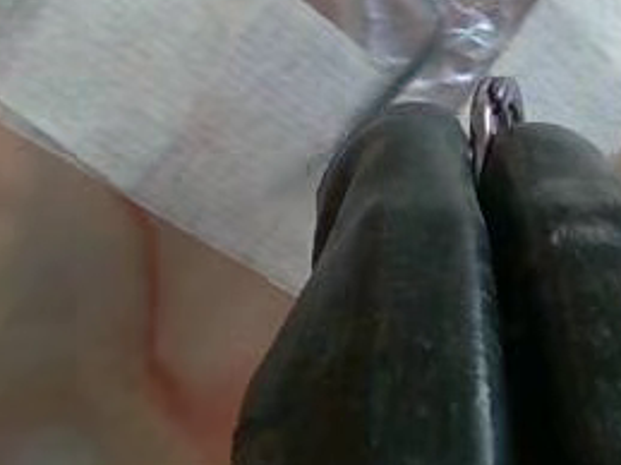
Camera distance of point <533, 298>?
around 0.065 meters
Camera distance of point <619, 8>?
around 0.146 meters
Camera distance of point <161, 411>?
around 0.143 meters
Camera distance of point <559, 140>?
around 0.090 meters
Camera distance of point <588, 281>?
around 0.064 meters
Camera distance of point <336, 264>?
around 0.068 meters
